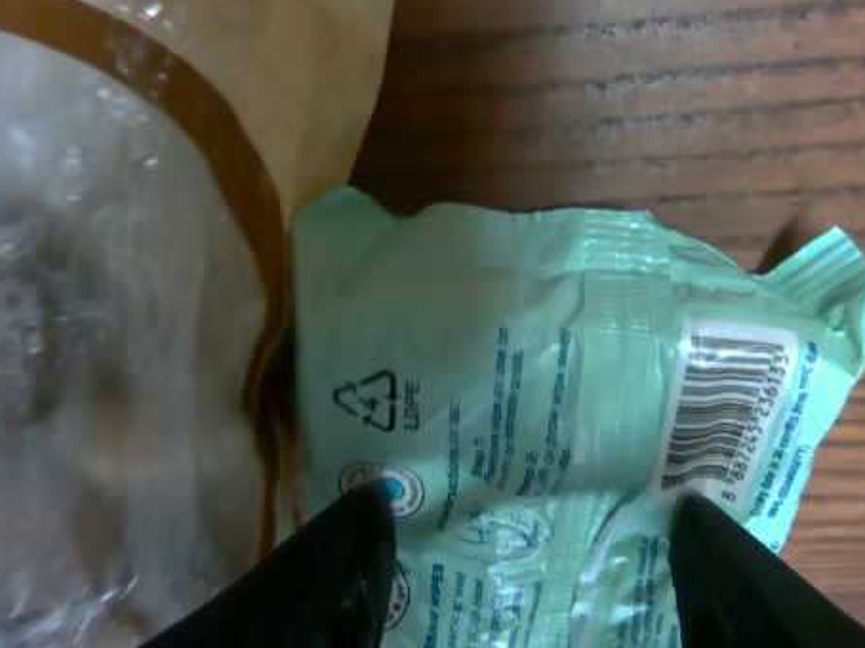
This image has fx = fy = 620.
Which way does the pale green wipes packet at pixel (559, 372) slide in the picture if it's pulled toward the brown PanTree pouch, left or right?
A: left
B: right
A: left

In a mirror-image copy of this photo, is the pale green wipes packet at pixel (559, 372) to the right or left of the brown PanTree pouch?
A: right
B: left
B: left

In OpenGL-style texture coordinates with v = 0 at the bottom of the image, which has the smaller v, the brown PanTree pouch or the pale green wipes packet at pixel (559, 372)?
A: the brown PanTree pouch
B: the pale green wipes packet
B: the pale green wipes packet

